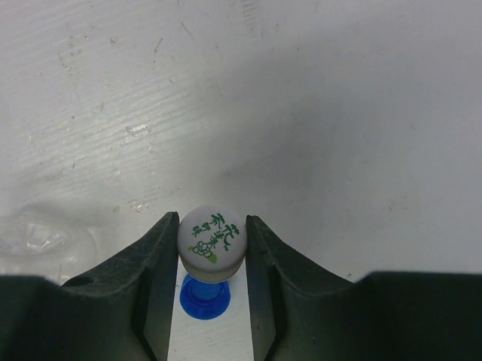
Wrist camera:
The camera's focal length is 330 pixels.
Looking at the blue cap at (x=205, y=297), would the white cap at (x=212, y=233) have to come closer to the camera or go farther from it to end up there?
farther

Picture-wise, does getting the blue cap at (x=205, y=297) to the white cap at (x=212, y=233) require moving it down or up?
up

